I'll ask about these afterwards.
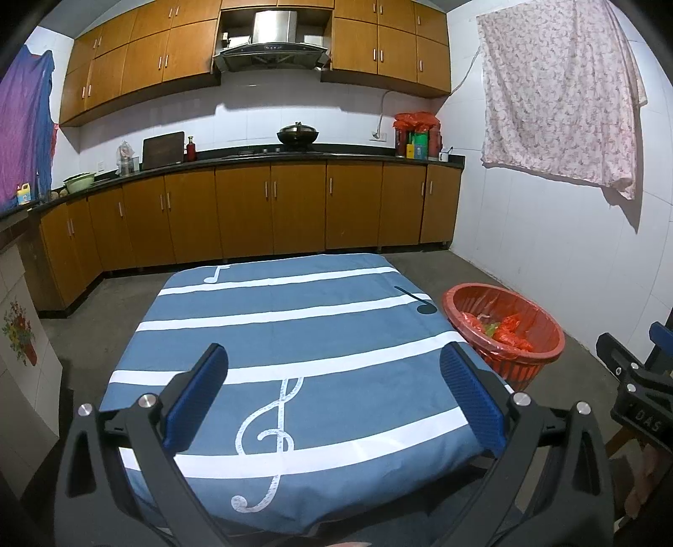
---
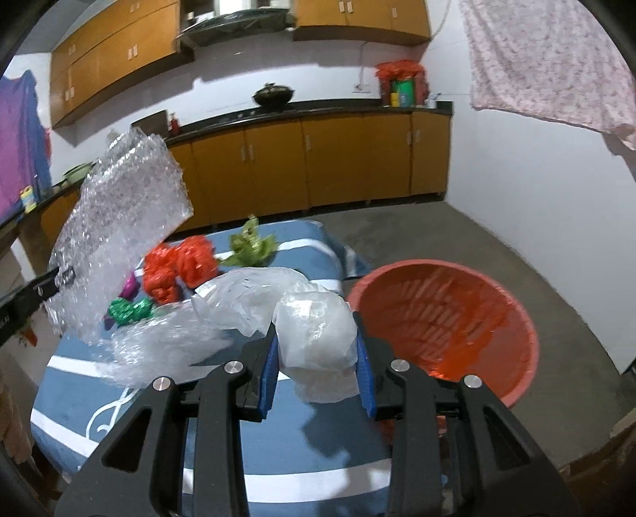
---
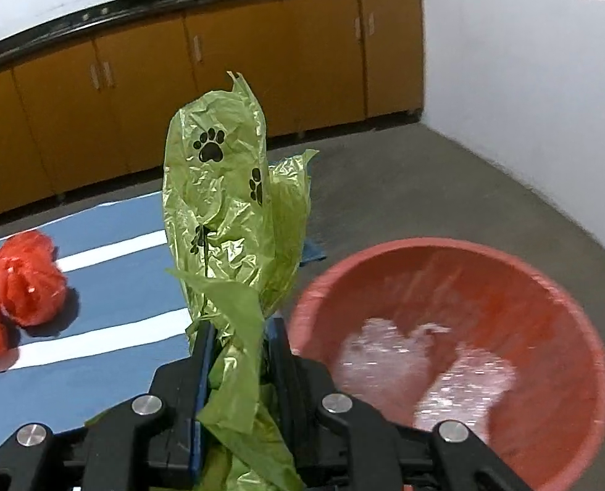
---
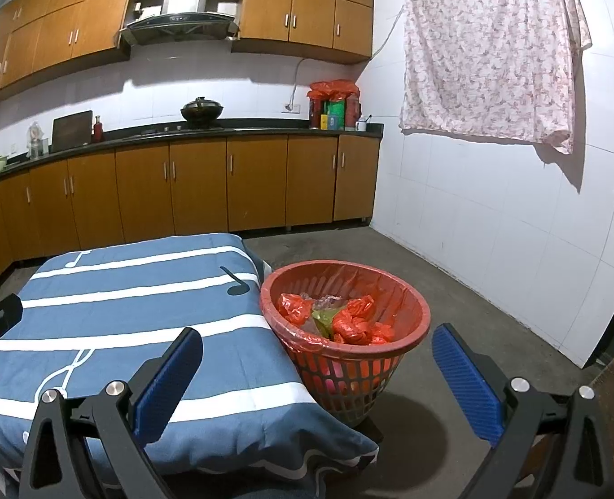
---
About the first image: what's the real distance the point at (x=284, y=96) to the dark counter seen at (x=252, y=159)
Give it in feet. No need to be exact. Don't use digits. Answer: Three feet.
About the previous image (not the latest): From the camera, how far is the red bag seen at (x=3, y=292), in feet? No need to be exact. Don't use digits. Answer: One foot.
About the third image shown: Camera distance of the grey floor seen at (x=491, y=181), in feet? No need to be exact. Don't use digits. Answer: Five feet.
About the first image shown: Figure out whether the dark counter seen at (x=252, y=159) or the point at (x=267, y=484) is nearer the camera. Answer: The point at (x=267, y=484).
